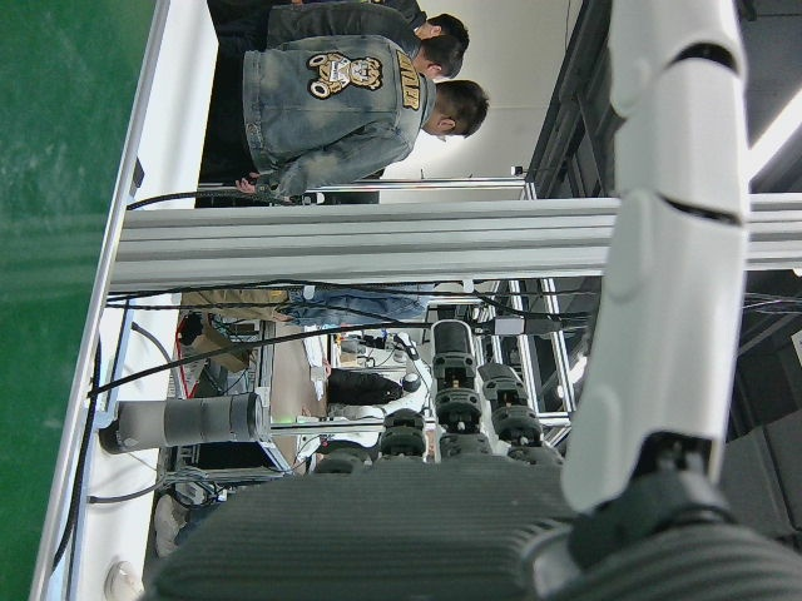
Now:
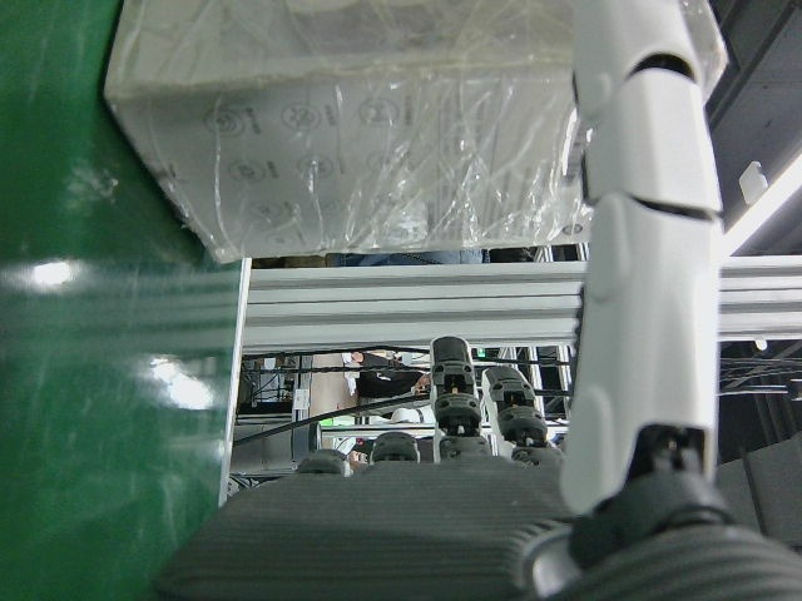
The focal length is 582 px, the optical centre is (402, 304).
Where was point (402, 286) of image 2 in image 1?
[304, 224]
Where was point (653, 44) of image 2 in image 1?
moved
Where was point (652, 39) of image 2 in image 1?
moved
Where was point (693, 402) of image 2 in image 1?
on the gripper
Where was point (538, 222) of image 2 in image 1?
moved
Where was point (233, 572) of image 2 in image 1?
on the gripper
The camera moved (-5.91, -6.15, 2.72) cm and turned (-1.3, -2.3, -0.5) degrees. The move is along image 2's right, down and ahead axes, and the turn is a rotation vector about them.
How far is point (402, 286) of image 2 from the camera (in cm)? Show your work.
In image 1: (304, 224)
Lens distortion: small
With the camera's turn undone = (304, 224) rotated by (1.3, 2.3, 0.5) degrees = (328, 210)
Shift in y = 210 − 286 = -76 px
Pixels from centre = 210 − 304 = -94 px
Depth = (focal length × move down − pixels from centre × move ahead) ÷ shift = (582 × (-6.15) − (-94) × 2.72) ÷ (-76) = (-3579.3 − (-255.68)) ÷ (-76) = -3323.62 ÷ (-76) = 43.7 cm
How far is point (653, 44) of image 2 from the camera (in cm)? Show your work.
In image 1: it moved, so can't triangulate
Estimated depth ≈ 7.4 cm
